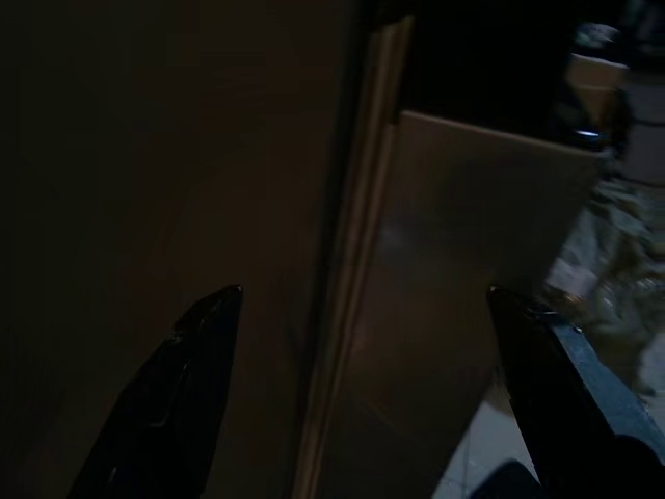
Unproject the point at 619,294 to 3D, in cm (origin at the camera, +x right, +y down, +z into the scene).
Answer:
(63.8, 10.3, 92.2)

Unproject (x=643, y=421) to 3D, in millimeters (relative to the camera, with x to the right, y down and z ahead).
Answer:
(48, 27, 64)

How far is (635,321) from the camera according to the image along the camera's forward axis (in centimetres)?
92.1

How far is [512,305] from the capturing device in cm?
9.7

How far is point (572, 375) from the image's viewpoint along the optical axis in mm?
73

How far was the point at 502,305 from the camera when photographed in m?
0.10

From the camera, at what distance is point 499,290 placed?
10.7 centimetres

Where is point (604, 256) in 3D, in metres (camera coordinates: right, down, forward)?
(0.606, 0.016, 0.928)

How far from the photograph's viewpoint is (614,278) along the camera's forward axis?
3.034 feet

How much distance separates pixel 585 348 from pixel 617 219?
1.06m

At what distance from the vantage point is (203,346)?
0.09 meters

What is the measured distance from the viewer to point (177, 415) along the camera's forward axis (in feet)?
0.23

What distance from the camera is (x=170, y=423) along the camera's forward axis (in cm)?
6.8
